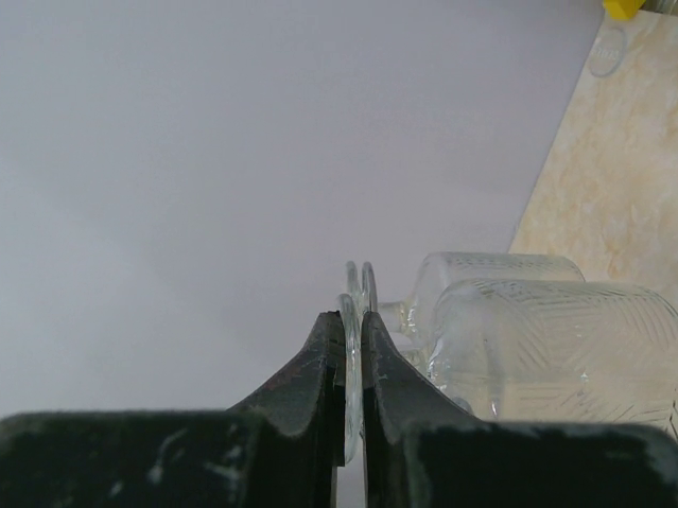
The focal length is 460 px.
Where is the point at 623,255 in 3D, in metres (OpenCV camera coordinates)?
(0.299, 0.001, 0.462)

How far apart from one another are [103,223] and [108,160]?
8.1 cm

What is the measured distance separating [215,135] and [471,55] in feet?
0.979

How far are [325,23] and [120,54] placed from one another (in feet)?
0.662

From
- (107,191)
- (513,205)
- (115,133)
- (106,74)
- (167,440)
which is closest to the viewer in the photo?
(167,440)

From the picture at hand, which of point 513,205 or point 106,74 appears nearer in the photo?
point 106,74

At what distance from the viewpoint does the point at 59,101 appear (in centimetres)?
47.1

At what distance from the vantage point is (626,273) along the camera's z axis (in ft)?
1.499

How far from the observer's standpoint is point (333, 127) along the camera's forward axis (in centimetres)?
53.0

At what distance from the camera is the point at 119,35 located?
0.445m

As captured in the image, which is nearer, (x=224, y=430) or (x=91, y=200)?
(x=224, y=430)

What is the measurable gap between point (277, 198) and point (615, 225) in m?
0.386

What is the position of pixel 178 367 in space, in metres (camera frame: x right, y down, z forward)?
(-0.239, 0.170, 0.698)

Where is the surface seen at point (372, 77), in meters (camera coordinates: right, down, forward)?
(0.038, -0.194, 0.505)

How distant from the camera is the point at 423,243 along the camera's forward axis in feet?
2.108

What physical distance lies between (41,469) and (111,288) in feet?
2.083

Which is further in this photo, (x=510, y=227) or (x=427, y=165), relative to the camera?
(x=510, y=227)

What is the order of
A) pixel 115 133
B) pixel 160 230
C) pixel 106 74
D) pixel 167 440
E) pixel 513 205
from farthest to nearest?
pixel 513 205, pixel 160 230, pixel 115 133, pixel 106 74, pixel 167 440

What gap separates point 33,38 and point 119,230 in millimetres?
212

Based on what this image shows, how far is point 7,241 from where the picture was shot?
1.800ft

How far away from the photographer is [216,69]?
475 mm

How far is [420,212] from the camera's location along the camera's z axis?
2.011ft

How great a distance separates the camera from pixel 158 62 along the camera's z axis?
1.520 feet
